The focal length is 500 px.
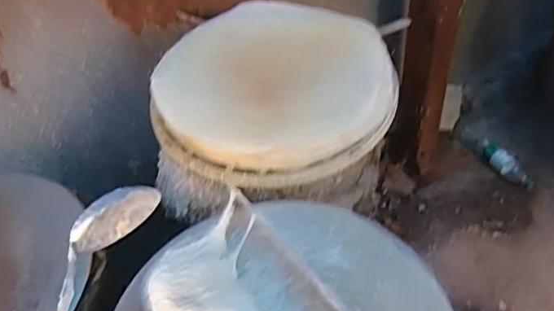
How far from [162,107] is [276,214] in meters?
0.271

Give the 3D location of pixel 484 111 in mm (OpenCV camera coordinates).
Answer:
(815, -172, 1972)

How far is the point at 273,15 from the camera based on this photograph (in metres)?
0.909

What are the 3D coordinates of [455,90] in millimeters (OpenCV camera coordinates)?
(646, -234, 1810)

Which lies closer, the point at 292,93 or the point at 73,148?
the point at 292,93

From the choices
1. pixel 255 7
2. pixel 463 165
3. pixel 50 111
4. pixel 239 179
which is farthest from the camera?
pixel 463 165

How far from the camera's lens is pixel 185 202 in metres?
0.778

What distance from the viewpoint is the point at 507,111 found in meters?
1.938

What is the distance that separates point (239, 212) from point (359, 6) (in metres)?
0.953

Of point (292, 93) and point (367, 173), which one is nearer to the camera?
point (292, 93)

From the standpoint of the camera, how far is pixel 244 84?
30.88 inches

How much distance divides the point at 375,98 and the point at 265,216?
25.8 cm

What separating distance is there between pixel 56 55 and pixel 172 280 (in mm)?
628

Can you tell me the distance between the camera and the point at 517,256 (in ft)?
5.061

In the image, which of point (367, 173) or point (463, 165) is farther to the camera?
point (463, 165)

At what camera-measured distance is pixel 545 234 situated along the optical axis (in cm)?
159.0

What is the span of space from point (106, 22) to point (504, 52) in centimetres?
150.8

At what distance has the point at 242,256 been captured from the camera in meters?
0.603

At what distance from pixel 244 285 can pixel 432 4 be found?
3.422ft

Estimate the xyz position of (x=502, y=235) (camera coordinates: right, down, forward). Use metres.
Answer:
(0.713, 0.254, 1.599)

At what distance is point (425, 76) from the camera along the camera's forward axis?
1.477m

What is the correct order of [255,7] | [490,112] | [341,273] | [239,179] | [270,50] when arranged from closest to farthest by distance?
1. [341,273]
2. [239,179]
3. [270,50]
4. [255,7]
5. [490,112]

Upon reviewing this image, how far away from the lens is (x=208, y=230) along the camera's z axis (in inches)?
25.10
